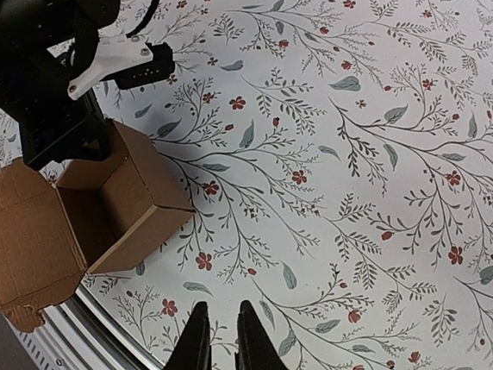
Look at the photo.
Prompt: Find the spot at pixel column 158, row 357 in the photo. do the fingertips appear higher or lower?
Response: higher

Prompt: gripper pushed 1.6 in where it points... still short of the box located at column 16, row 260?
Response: yes

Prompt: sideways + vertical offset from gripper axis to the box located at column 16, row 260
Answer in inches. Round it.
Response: left: 7, down: 3

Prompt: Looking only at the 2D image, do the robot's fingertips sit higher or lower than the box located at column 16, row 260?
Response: lower

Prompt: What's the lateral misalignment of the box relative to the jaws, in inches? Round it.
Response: left: 7

